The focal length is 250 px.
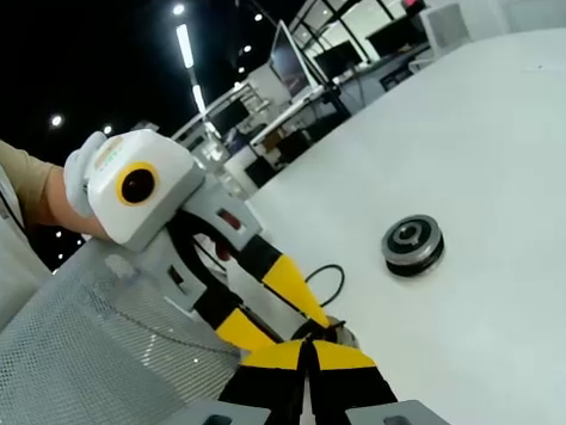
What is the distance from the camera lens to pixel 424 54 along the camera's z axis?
1410 millimetres

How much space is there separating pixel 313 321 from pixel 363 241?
0.094 metres

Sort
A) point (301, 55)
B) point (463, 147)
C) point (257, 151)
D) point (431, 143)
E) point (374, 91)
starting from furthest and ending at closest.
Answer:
point (257, 151)
point (374, 91)
point (301, 55)
point (431, 143)
point (463, 147)

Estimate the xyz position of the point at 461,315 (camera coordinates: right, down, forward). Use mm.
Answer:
(91, 54, 99)

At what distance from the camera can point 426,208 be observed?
18.3cm

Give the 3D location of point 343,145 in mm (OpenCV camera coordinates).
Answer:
(117, -134, 476)

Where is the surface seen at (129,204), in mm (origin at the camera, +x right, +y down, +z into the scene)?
(-93, -5, 133)

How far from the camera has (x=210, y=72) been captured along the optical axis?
361.5 centimetres

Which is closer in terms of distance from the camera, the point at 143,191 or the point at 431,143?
the point at 143,191

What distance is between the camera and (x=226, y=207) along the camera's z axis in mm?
164

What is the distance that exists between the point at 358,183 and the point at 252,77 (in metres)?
4.707

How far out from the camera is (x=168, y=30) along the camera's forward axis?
82.91 inches

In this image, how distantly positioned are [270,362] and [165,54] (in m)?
3.480

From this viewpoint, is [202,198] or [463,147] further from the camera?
[463,147]

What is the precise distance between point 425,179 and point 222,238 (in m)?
0.189

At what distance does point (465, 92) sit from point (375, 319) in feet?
1.332

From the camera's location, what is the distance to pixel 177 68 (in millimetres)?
2952

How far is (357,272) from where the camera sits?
0.180m

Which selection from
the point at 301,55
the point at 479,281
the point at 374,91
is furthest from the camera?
the point at 374,91

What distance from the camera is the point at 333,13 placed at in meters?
2.754

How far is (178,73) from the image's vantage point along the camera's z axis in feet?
10.094

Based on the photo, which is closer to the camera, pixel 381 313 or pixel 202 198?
pixel 381 313

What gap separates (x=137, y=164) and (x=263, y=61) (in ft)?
16.554
